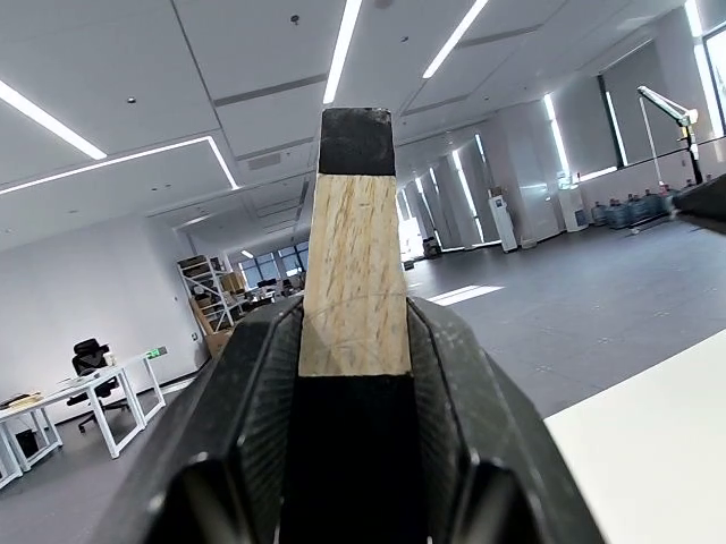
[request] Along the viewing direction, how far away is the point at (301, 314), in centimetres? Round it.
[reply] 9 centimetres.
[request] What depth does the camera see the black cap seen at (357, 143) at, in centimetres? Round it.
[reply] 12 centimetres.
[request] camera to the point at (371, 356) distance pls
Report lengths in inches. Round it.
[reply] 3 inches.
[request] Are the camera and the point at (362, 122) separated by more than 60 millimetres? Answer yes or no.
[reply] Yes.
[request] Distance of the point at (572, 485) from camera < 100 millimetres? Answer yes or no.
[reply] Yes.
